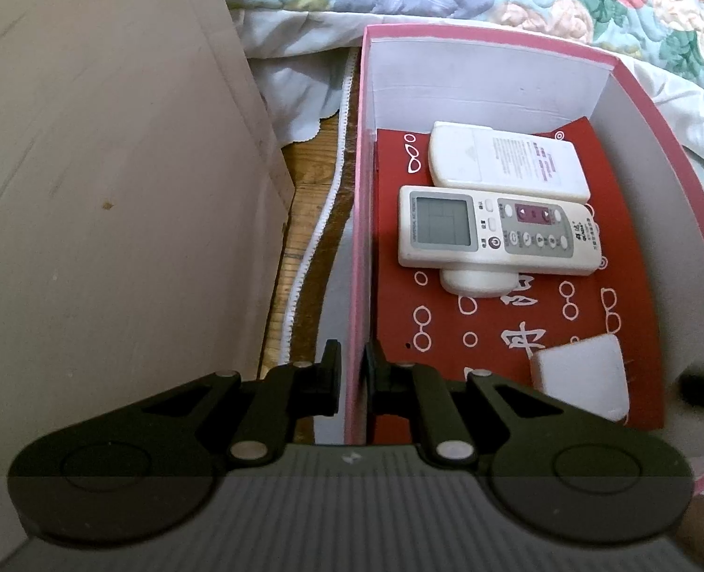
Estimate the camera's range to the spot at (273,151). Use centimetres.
22.3 cm
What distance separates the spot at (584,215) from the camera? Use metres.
0.203 m
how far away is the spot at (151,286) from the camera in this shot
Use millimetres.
115 mm
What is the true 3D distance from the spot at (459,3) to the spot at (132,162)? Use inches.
9.7 in
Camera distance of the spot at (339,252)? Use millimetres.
249 mm
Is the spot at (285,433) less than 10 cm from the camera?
Yep
